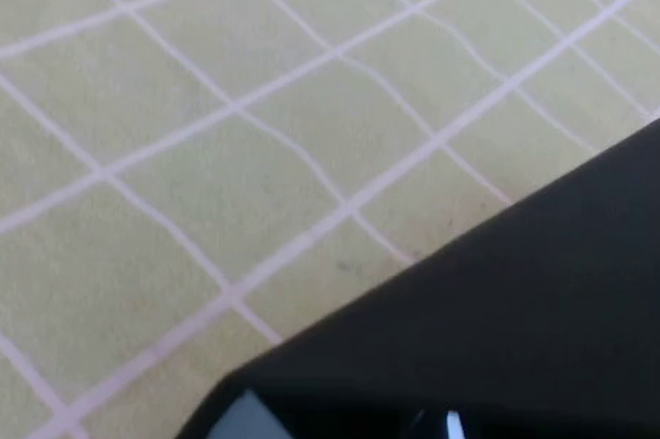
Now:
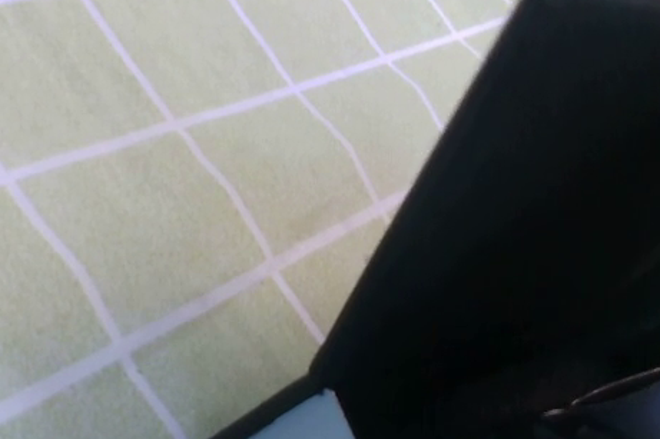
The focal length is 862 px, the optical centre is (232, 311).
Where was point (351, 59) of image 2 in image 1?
[295, 61]
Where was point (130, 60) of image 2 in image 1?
[47, 119]
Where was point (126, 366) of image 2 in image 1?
[76, 436]
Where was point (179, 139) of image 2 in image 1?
[109, 187]
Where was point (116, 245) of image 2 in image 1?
[48, 311]
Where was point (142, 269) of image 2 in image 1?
[80, 330]
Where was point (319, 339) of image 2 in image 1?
hidden
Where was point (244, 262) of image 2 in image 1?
[197, 298]
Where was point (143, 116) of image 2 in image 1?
[67, 172]
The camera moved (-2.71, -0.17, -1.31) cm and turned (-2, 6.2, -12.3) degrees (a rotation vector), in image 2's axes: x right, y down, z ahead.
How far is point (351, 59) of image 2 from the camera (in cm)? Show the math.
In image 1: (295, 61)
Lens distortion: small
Corrected for the turn = (295, 61) rotated by (2, -6.2, 12.3) degrees = (258, 39)
Parallax in x = 258 - 351 = -93 px
Pixels from centre = 258 - 232 = 26 px
Depth = (focal length * move right - pixels from centre * move ahead) / parallax = (862 * (-2.71) - 26 * (-1.31)) / (-93) = (-2336.02 - (-34.06)) / (-93) = -2301.96 / (-93) = 24.8 cm
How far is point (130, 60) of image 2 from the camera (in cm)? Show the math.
In image 1: (47, 119)
Lens distortion: small
Corrected for the turn = (47, 119) rotated by (2, -6.2, 12.3) degrees = (-4, 35)
Parallax in x = -4 - 130 = -134 px
Pixels from centre = -4 - 232 = -236 px
Depth = (focal length * move right - pixels from centre * move ahead) / parallax = (862 * (-2.71) - (-236) * (-1.31)) / (-134) = (-2336.02 - 309.16) / (-134) = -2645.18 / (-134) = 19.7 cm
